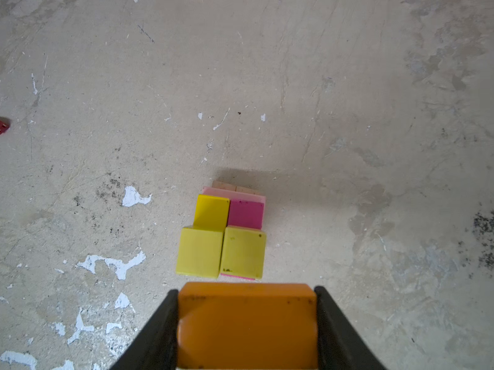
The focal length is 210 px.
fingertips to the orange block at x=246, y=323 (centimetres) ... 2
